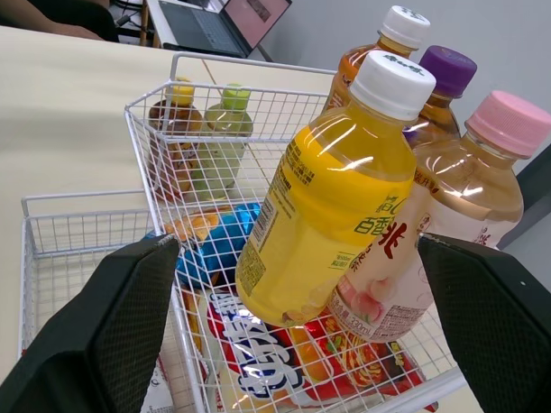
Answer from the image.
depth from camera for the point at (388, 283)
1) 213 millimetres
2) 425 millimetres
1
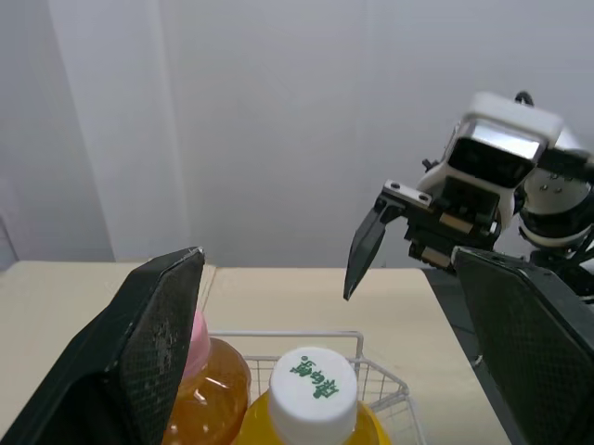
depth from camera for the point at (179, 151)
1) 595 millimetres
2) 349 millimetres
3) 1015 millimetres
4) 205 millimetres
3
